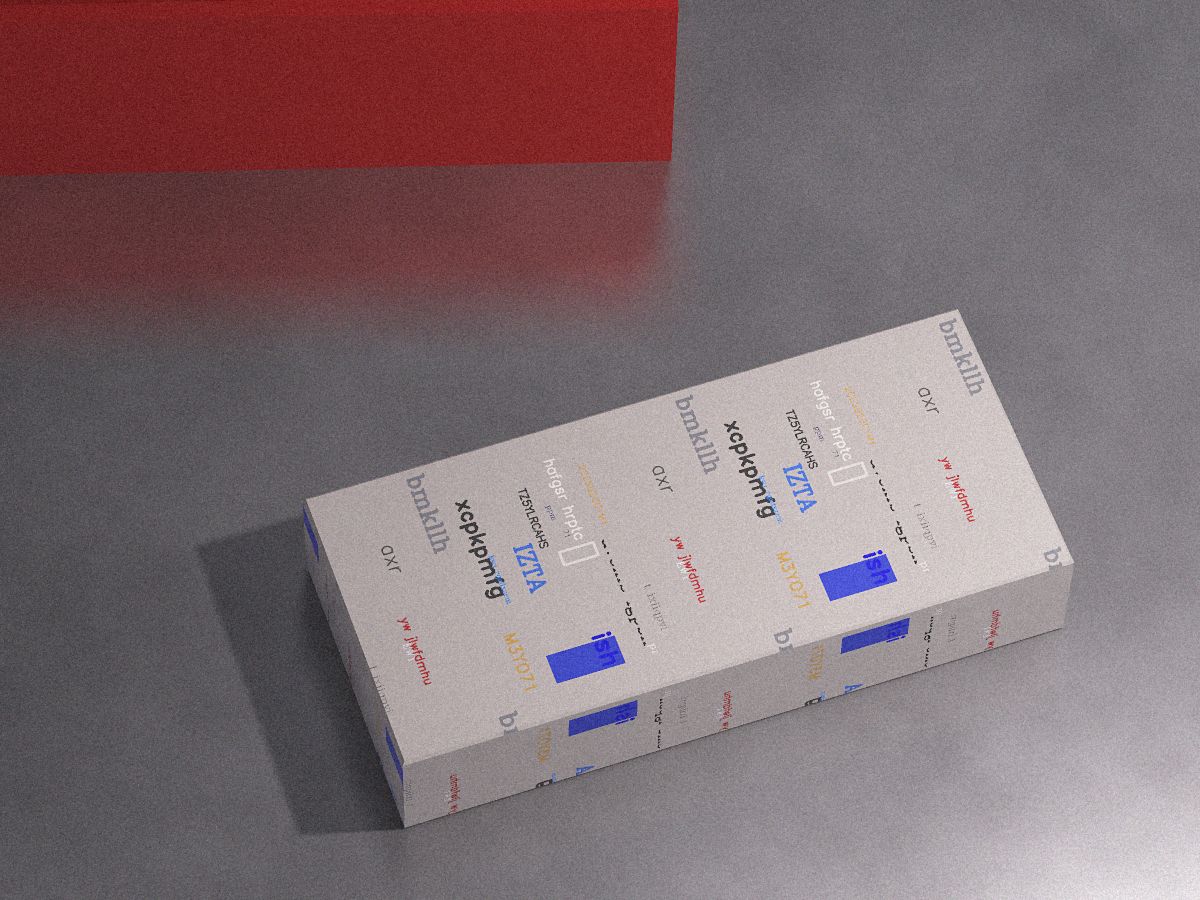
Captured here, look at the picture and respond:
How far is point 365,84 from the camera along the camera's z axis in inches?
59.72

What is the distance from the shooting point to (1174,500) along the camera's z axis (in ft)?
4.915

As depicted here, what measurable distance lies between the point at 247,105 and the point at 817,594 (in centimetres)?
22.6

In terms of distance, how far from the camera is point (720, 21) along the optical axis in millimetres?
1581

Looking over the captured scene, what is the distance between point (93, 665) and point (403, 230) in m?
0.166

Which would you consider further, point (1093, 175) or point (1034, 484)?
point (1093, 175)

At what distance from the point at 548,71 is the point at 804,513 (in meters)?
0.156

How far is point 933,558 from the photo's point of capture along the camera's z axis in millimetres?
1444

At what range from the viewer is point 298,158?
1.547 meters

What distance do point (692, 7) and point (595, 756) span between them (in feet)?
0.844

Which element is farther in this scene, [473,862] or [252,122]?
[252,122]

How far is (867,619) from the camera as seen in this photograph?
1434 millimetres

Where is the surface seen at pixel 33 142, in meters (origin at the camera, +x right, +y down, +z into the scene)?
(-0.162, -0.088, 1.535)

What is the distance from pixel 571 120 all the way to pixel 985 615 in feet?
0.648

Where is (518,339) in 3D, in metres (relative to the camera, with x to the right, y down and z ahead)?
(-0.023, -0.031, 1.522)

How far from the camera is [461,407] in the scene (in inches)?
59.46

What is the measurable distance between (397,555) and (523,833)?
0.082 m

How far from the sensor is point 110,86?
151.3cm

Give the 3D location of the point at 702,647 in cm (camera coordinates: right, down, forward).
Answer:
(2.7, 5.3, 142.9)

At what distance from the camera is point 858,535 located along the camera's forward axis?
4.750 feet
